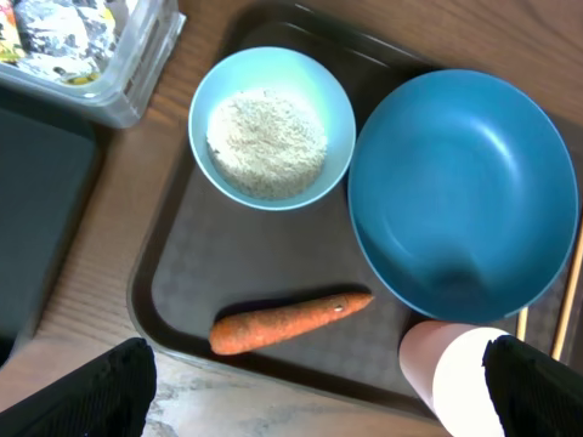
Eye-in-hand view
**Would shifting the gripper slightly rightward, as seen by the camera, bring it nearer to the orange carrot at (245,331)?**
No.

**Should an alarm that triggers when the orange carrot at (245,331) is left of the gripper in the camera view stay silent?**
No.

